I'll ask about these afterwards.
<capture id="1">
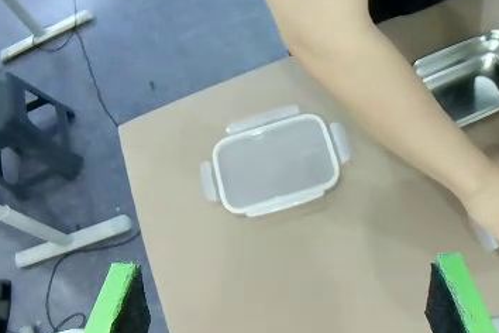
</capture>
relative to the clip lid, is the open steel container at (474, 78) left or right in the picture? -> right
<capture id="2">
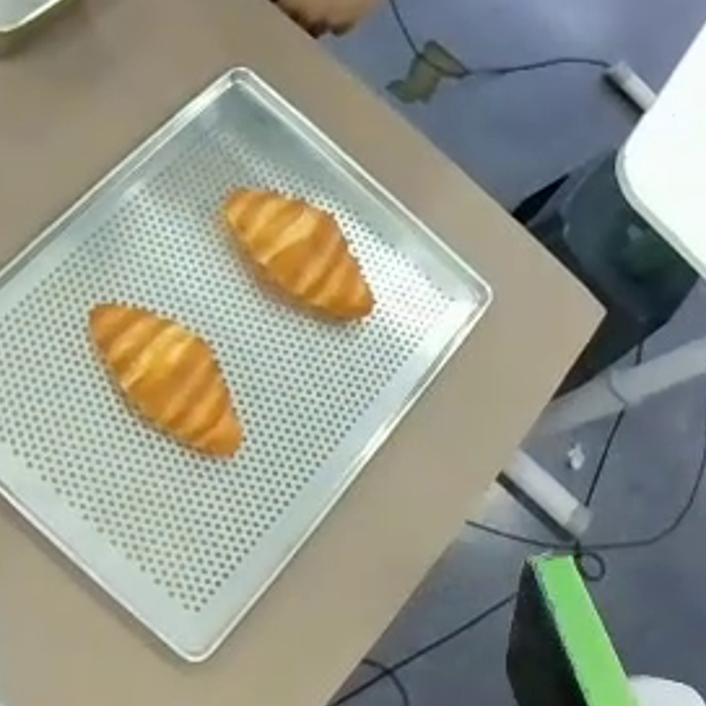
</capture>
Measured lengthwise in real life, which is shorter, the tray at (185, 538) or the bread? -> bread
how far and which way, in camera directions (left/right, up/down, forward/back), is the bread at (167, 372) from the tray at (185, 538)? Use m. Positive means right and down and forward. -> -0.011, -0.125, -0.008
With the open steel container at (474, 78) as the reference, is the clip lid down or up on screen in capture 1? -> down
